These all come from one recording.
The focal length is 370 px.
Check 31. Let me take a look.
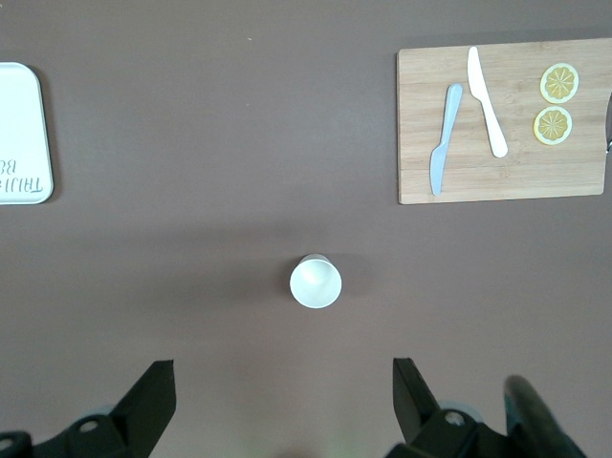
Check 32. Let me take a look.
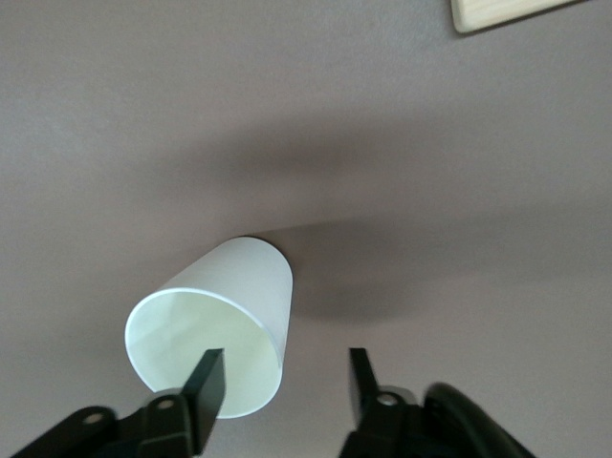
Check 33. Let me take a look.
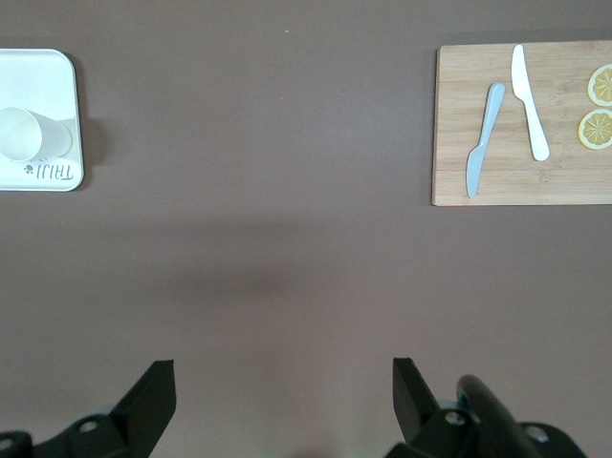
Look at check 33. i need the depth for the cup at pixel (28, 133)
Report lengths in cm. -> about 60.3 centimetres
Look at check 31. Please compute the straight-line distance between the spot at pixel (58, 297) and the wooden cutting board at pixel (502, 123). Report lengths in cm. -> about 80.7 centimetres
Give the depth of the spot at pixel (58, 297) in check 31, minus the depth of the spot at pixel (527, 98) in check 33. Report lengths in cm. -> 8.6 centimetres
